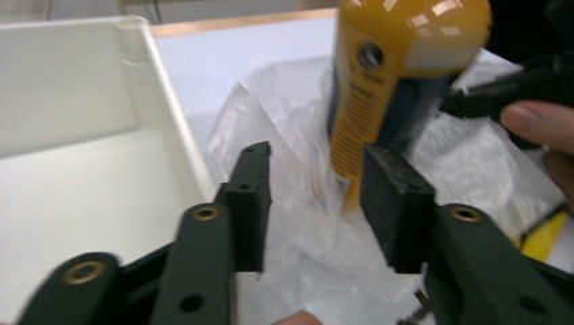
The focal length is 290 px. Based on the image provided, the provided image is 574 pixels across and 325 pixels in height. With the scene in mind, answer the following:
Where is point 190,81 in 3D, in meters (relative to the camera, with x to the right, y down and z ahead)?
(-0.095, -0.079, 0.286)

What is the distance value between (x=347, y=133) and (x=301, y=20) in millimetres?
320

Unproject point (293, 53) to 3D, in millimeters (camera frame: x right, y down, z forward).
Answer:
(7, -127, 342)

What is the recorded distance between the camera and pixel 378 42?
0.11m

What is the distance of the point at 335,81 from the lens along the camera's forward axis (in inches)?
5.79

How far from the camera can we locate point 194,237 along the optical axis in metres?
0.06

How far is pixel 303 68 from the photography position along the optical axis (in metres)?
0.31

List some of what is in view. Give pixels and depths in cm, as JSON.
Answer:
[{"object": "bottle", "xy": [385, 69], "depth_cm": 11.6}]

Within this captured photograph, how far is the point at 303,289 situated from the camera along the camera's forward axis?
0.16 meters

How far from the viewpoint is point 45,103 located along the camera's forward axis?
0.20 meters

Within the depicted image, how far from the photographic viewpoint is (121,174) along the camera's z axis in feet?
0.66

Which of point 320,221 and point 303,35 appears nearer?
point 320,221

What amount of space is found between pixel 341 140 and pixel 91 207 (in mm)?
158

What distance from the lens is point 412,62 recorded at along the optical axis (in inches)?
4.37

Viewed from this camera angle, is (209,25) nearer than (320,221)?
No

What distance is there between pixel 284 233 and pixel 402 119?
9.2 centimetres

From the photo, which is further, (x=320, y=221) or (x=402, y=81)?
(x=320, y=221)

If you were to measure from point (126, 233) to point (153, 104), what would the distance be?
9.7 centimetres
